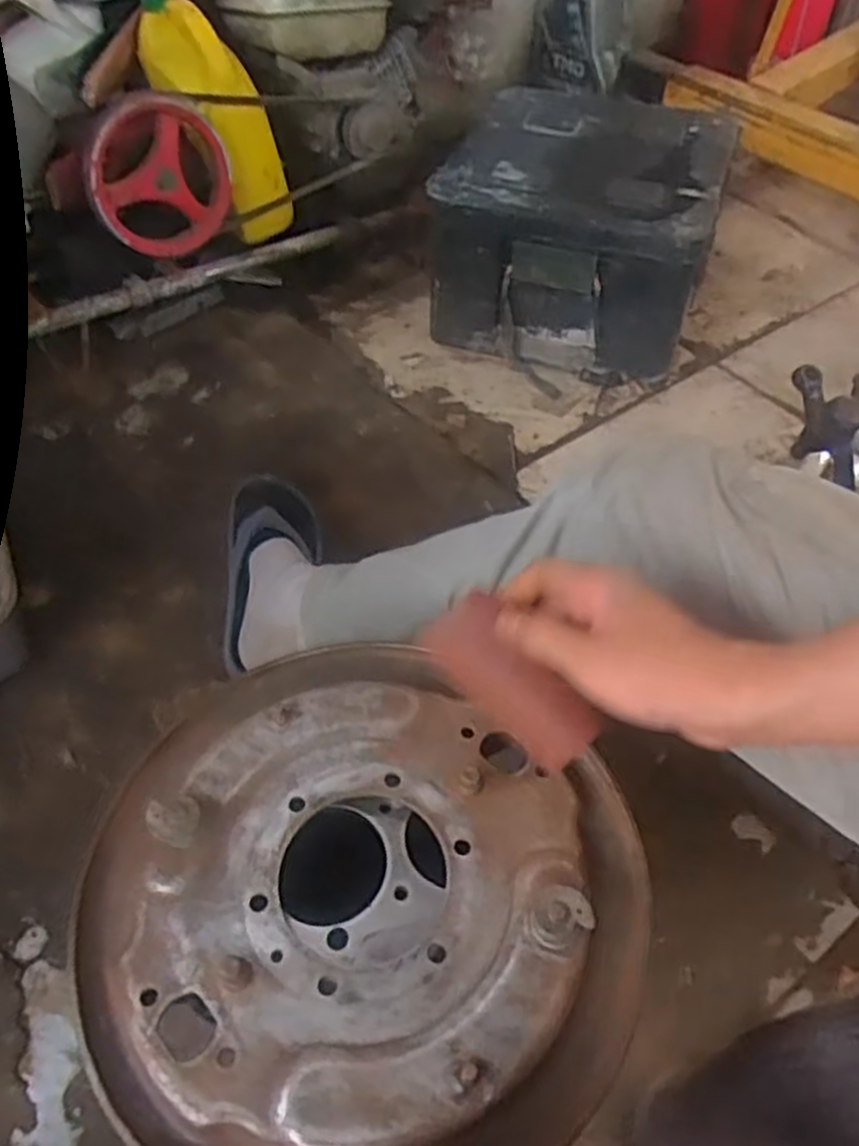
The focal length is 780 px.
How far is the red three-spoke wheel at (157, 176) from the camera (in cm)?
99.7
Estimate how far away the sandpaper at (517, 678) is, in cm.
41.5
